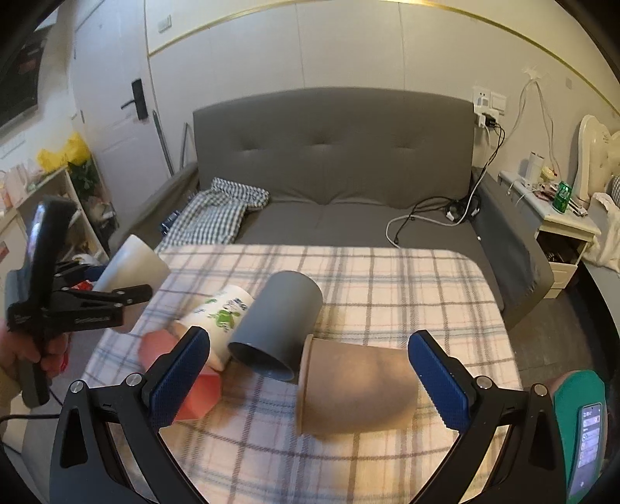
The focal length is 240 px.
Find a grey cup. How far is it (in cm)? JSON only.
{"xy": [267, 340], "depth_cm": 19.1}
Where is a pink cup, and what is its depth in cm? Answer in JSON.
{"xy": [205, 392], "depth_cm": 18.5}
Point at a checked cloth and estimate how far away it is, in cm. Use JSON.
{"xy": [244, 452], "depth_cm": 16.4}
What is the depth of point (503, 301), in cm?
49.7
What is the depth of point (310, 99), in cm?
71.5
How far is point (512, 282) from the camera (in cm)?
47.0
